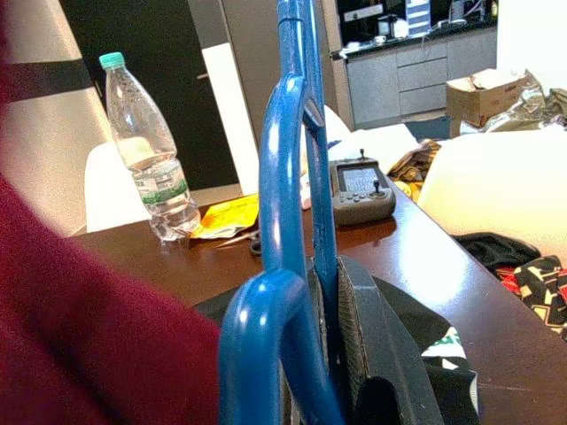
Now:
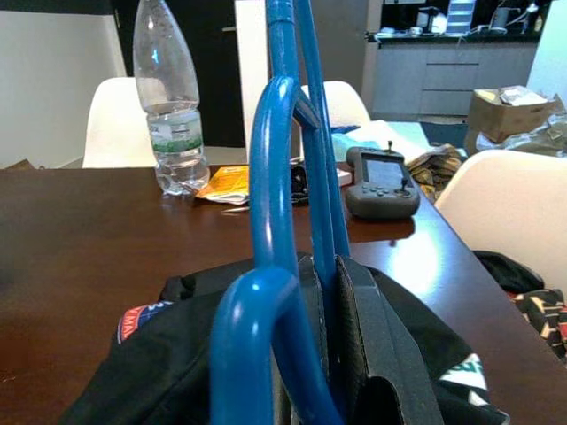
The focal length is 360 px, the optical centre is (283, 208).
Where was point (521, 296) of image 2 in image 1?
[519, 268]
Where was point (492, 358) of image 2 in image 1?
[475, 329]
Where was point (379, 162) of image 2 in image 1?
[355, 170]
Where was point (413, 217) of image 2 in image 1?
[393, 215]
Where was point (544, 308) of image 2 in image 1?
[542, 276]
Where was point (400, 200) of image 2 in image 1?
[375, 202]
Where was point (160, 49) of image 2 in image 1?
[132, 112]
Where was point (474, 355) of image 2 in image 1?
[452, 328]
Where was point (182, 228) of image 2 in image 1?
[182, 270]
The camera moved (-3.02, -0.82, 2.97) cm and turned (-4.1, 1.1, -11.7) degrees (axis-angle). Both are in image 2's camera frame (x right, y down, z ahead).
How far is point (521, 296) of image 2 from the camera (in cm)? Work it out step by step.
In image 1: (519, 268)
Lens distortion: small
Corrected for the turn = (519, 268) rotated by (4.1, -1.1, 11.7) degrees = (492, 286)
Shift in x = 492 - 521 = -29 px
Pixels from centre = 492 - 283 = 209 px
Depth = (focal length · move right - pixels from centre · move ahead) / shift = (360 · (-3.02) - 209 · 2.97) / (-29) = (-1087.2 - 620.73) / (-29) = -1707.93 / (-29) = 58.9 cm
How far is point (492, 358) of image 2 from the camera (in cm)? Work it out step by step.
In image 1: (475, 329)
Lens distortion: small
Corrected for the turn = (475, 329) rotated by (4.1, -1.1, 11.7) degrees = (437, 334)
Shift in x = 437 - 492 = -55 px
Pixels from centre = 437 - 283 = 154 px
Depth = (focal length · move right - pixels from centre · move ahead) / shift = (360 · (-3.02) - 154 · 2.97) / (-55) = (-1087.2 - 457.38) / (-55) = -1544.58 / (-55) = 28.1 cm
